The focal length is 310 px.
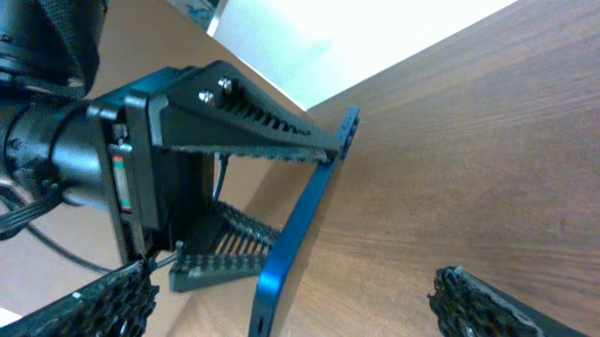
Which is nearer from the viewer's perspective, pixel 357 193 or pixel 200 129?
pixel 200 129

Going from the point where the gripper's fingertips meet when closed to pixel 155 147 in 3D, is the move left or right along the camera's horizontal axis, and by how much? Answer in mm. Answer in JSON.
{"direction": "left", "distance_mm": 59}

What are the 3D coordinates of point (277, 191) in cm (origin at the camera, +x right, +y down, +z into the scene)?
(-4.9, 5.7, 73.9)

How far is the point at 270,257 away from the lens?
0.306 feet

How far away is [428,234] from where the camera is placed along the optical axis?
31.0cm

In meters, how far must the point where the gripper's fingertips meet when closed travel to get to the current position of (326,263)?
0.337

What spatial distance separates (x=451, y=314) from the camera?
88mm

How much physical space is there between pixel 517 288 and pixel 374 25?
20.33 inches

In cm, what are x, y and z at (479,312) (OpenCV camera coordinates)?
(4.5, 3.6, 7.5)

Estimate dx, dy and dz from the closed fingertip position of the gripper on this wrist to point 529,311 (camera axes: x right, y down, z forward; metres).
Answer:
(0.050, -0.004, -0.030)

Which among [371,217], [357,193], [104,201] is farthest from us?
[357,193]

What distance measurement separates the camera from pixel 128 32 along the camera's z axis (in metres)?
0.774

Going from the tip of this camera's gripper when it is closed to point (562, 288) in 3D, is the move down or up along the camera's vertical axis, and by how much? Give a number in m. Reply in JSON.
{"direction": "down", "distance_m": 0.045}

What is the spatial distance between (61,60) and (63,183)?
2.68 inches

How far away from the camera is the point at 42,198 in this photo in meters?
0.143

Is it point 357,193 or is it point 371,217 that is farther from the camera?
point 357,193

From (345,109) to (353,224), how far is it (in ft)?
1.191

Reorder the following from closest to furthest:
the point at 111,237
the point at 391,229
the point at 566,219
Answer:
the point at 566,219 < the point at 391,229 < the point at 111,237

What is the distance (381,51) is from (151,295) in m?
0.641

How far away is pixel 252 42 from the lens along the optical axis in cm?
81.6

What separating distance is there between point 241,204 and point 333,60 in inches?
17.55

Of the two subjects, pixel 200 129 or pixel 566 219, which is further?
pixel 566 219

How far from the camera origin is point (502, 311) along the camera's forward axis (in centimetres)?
6.7

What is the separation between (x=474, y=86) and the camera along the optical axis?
1.304 ft

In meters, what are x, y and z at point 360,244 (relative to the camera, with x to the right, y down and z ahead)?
(0.080, 0.097, 0.385)

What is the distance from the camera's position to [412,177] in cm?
38.6

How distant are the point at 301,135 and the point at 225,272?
9.0 centimetres
